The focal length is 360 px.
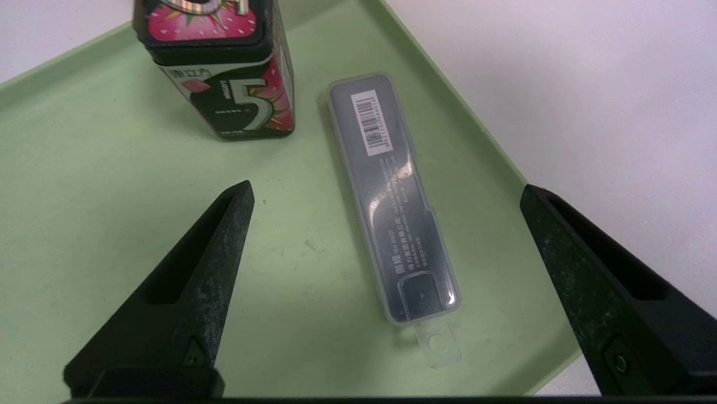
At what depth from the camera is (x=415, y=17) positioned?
22.0 centimetres

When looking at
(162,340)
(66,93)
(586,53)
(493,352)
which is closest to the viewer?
(162,340)

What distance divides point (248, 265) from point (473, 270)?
0.373ft

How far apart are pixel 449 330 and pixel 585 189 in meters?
0.11

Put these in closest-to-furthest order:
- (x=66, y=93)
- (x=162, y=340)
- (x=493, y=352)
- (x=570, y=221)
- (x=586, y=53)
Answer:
1. (x=162, y=340)
2. (x=570, y=221)
3. (x=493, y=352)
4. (x=66, y=93)
5. (x=586, y=53)

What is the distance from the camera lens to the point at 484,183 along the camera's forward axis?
19.5cm

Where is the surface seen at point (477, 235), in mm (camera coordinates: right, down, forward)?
(62, 16, 188)

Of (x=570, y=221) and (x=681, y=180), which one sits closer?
(x=570, y=221)

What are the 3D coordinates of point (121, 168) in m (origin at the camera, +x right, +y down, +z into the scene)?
(-0.124, -0.019, 0.188)

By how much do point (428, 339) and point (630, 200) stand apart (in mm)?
137

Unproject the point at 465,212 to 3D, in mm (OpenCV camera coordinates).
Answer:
(57, 4, 191)

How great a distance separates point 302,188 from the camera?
190 mm

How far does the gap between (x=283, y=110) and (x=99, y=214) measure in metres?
0.11

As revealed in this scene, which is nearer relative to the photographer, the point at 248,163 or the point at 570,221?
the point at 570,221

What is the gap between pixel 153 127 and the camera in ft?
0.64

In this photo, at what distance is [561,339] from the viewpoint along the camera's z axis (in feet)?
0.58

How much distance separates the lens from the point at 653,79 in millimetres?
216

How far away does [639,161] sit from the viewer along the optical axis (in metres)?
0.20

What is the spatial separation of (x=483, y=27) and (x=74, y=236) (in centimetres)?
25.5

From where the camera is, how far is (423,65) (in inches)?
8.01

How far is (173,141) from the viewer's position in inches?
7.58

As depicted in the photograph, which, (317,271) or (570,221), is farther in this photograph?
(317,271)

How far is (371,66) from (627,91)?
0.504ft
